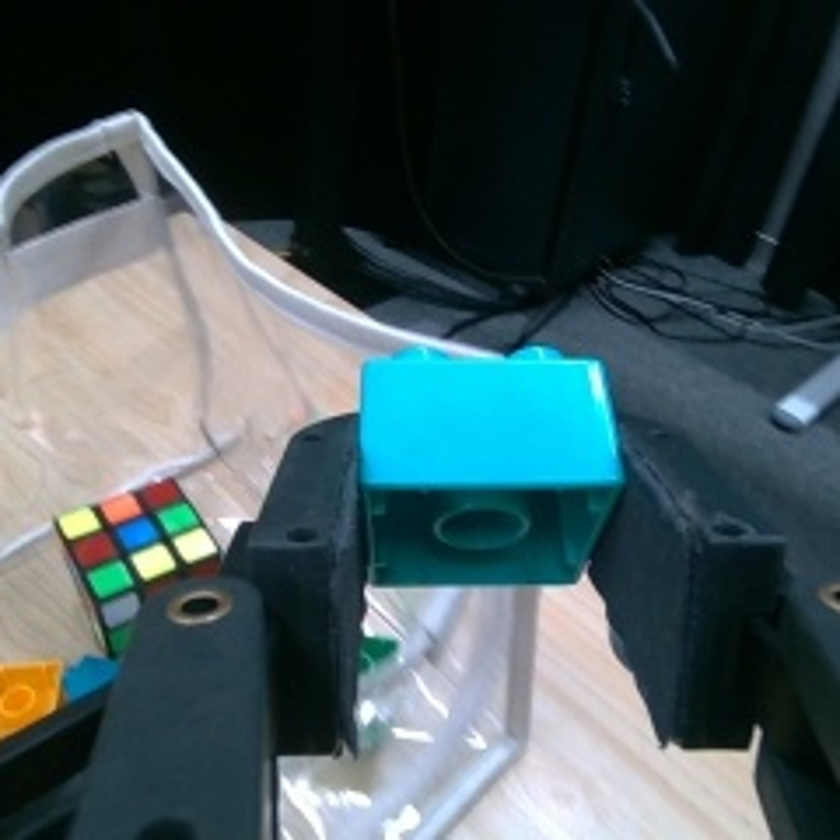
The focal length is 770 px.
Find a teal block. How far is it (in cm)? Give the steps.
Location: (484, 470)
Opposite edges: (363, 471), (621, 463)
Apparent size = sqrt((621 - 363)^2 + (471 - 463)^2) = 258 px
Physical size ≈ 2.9 cm
Depth = focal length * physical size / apparent size = 770 * 2.9 / 258 = 8.7 cm
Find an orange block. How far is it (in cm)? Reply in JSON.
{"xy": [19, 694], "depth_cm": 30.8}
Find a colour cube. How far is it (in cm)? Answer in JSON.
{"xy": [134, 554], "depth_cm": 32.2}
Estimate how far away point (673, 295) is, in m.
1.93
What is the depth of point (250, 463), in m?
0.45
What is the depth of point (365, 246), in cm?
178.2
